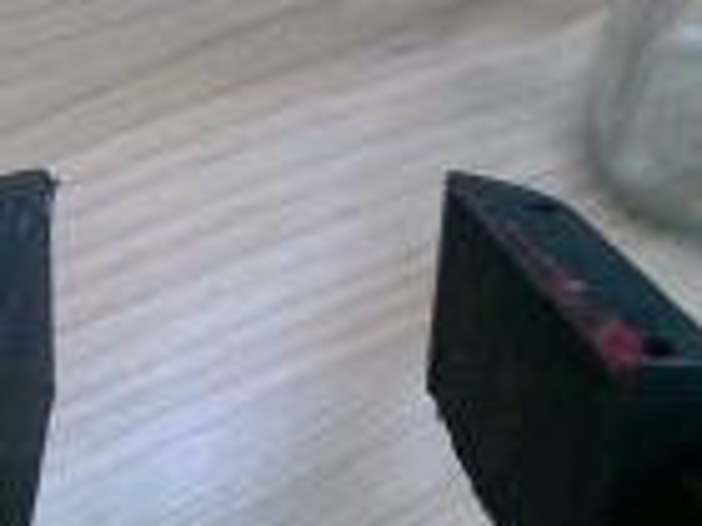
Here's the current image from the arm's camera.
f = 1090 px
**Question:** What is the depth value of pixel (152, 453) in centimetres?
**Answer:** 15 centimeters

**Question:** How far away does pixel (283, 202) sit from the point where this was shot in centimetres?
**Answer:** 19 centimeters

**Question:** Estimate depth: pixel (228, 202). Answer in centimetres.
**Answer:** 19 centimeters

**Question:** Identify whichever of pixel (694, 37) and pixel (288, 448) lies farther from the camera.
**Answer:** pixel (694, 37)

